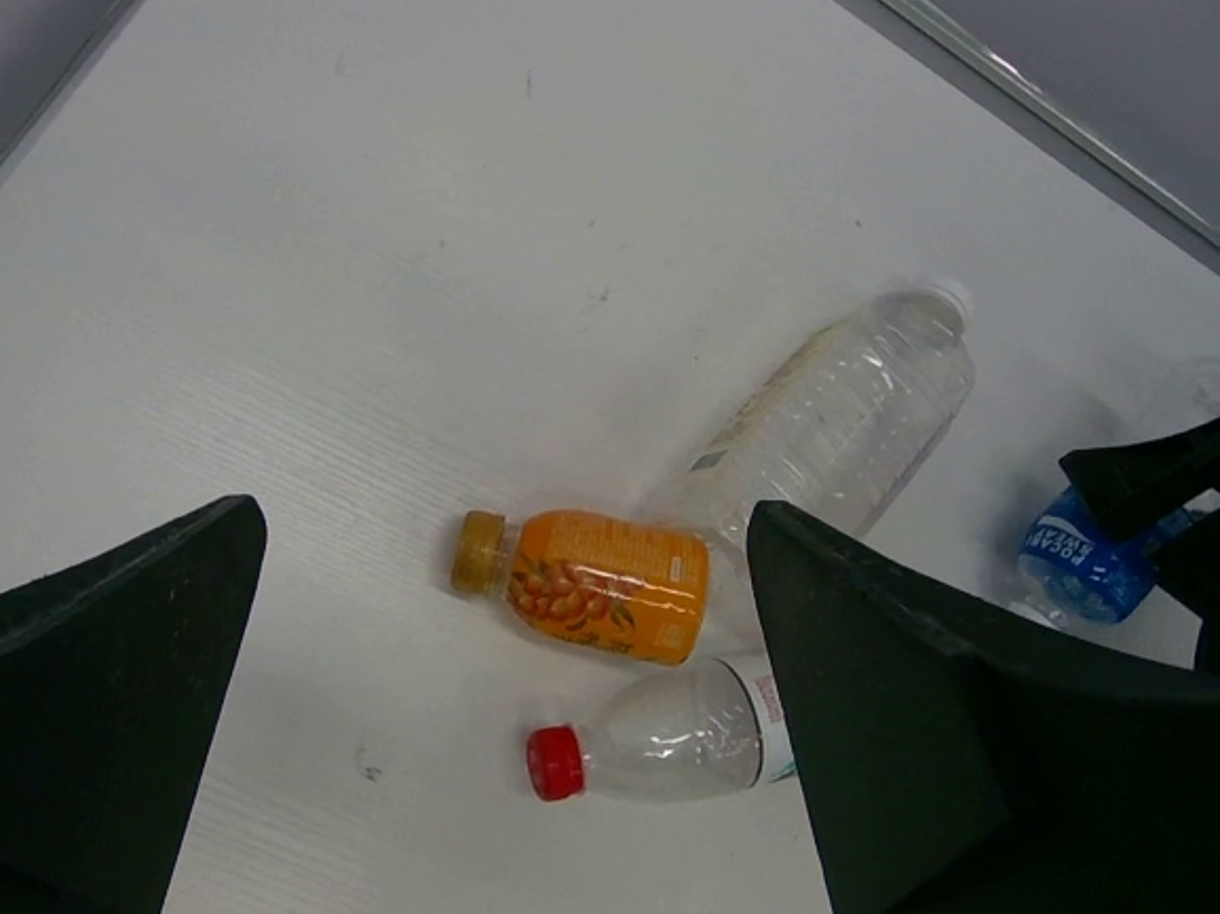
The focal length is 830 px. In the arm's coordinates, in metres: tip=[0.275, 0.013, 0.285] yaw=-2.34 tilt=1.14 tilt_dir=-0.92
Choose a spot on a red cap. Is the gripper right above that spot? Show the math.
Red cap: at (551, 746)
Going straight down, the gripper lands at: (353, 576)
Gap right in the image ≈ 0.088 m
Gap up in the image ≈ -0.076 m
Image right, in the arm's axes = (cos(yaw), sin(yaw)) = (cos(-2.34), sin(-2.34)) = (-0.696, -0.718)
Image up, in the arm's axes = (-sin(yaw), cos(yaw)) = (0.718, -0.696)
Move = gap right × image right + gap up × image up = 0.088 × (-0.696, -0.718) + (-0.076) × (0.718, -0.696) = (-0.116, -0.010) m
Target = tip + move = (0.275, 0.013) + (-0.116, -0.010) = (0.159, 0.003) m
Distance to move = √((-0.116)² + (-0.010)²) = 0.116 m
Lined up (within 0.02 m)? 0.116 ≥ 0.02, so no
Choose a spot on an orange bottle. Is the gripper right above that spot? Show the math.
Orange bottle: at (594, 581)
Going straight down, the gripper lands at: (353, 576)
Gap right in the image ≈ 0.099 m
Gap up in the image ≈ -0.003 m
Image right, in the arm's axes = (cos(yaw), sin(yaw)) = (cos(-2.34), sin(-2.34)) = (-0.696, -0.718)
Image up, in the arm's axes = (-sin(yaw), cos(yaw)) = (0.718, -0.696)
Move = gap right × image right + gap up × image up = 0.099 × (-0.696, -0.718) + (-0.003) × (0.718, -0.696) = (-0.071, -0.069) m
Target = tip + move = (0.275, 0.013) + (-0.071, -0.069) = (0.204, -0.056) m
Distance to move = √((-0.071)² + (-0.069)²) = 0.099 m
Lined up (within 0.02 m)? 0.099 ≥ 0.02, so no
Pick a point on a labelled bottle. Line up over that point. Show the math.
Labelled bottle: at (1081, 581)
Going straight down, the gripper lands at: (353, 576)
Gap right in the image ≈ 0.387 m
Gap up in the image ≈ 0.000 m
Image right, in the arm's axes = (cos(yaw), sin(yaw)) = (cos(-2.34), sin(-2.34)) = (-0.696, -0.718)
Image up, in the arm's axes = (-sin(yaw), cos(yaw)) = (0.718, -0.696)
Move = gap right × image right + gap up × image up = 0.387 × (-0.696, -0.718) + 0.000 × (0.718, -0.696) = (-0.269, -0.278) m
Target = tip + move = (0.275, 0.013) + (-0.269, -0.278) = (0.006, -0.265) m
Distance to move = √((-0.269)² + (-0.278)²) = 0.387 m
Lined up before moving (within 0.02 m)? 0.387 ≥ 0.02, so no
